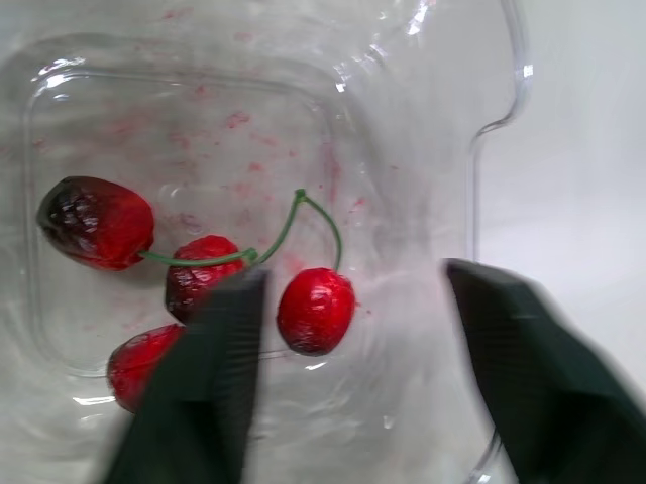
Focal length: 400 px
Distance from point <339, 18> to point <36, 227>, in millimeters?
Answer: 136 mm
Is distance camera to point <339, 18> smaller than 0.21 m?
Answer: yep
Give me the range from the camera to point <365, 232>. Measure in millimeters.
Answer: 169 mm
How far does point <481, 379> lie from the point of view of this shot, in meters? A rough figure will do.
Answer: 0.09 m
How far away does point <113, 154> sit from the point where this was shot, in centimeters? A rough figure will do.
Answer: 14 cm
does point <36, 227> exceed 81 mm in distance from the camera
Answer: yep
